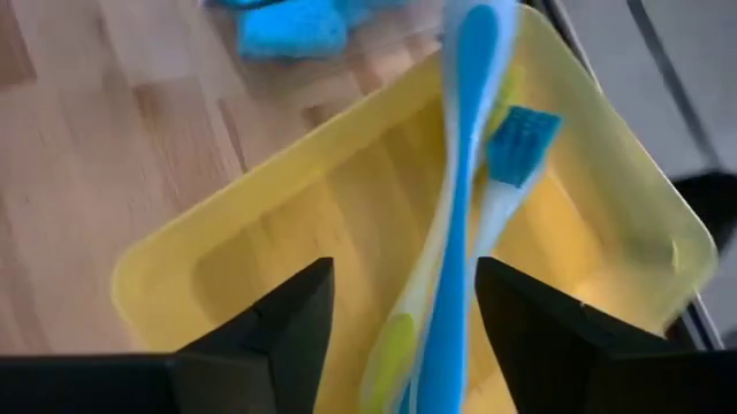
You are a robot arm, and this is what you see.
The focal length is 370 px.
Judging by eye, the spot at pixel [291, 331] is 3in from the camera.
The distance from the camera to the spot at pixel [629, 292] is 9in.
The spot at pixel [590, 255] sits 10in from the camera.
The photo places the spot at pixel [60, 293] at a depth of 8in.
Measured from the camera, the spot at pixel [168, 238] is 8in away.
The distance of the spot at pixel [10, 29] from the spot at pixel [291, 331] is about 11in.
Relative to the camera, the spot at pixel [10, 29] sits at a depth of 8in.
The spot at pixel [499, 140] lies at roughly 9in from the camera.
